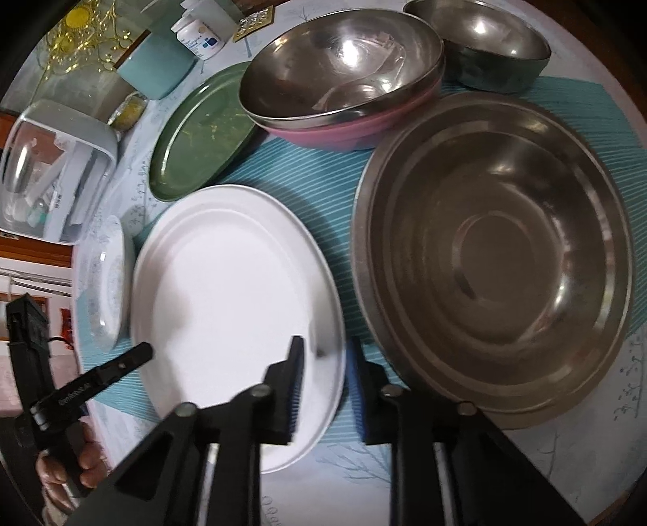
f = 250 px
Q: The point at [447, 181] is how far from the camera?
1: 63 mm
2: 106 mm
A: 2
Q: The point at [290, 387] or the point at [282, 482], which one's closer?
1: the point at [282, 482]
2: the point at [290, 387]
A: 2
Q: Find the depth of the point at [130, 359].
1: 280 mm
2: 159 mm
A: 2
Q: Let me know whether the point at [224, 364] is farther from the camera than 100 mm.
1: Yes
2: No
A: 1
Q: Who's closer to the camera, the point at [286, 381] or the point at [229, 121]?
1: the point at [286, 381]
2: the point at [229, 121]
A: 1
